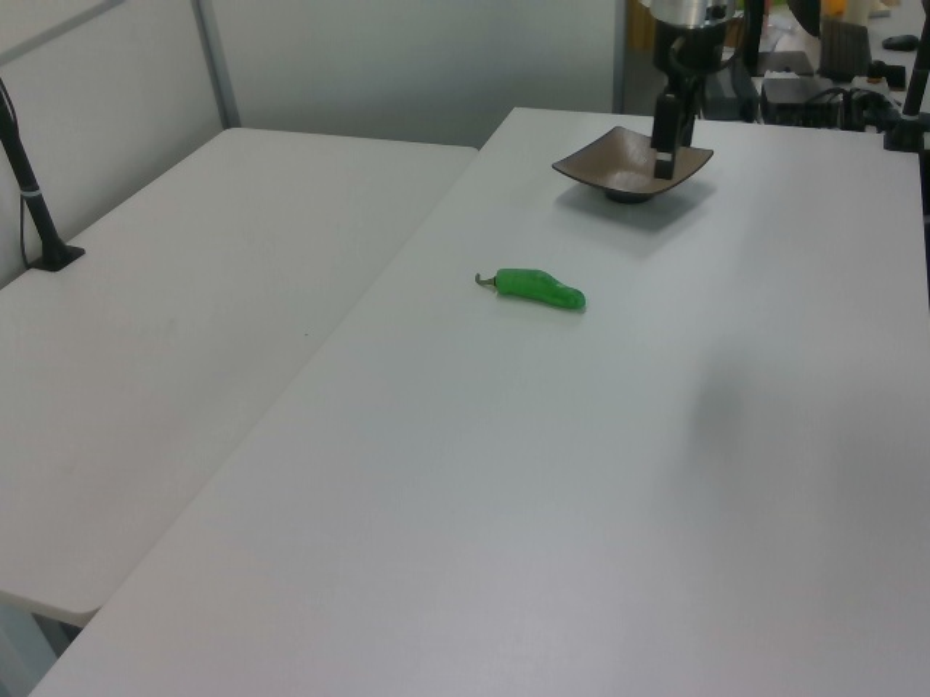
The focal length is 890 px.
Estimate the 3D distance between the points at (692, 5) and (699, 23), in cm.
2.1
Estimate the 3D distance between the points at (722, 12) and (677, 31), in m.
0.055
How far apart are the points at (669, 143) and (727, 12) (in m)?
0.142
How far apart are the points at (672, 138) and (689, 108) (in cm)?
4.8
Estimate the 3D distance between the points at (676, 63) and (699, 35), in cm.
3.6
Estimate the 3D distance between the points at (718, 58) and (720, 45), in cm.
1.5
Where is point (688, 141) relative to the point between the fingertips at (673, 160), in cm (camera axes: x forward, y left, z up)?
2.5, -2.4, 2.8
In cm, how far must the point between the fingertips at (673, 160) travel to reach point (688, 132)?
4.7
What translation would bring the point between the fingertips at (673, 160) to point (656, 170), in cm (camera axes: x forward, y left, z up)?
-3.7, 2.9, -2.0
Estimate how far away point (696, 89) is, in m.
0.999
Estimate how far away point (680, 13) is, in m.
0.909
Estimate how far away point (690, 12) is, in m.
0.905
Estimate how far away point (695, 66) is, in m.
0.944
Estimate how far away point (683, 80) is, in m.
0.955
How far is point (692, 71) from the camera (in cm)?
94.8
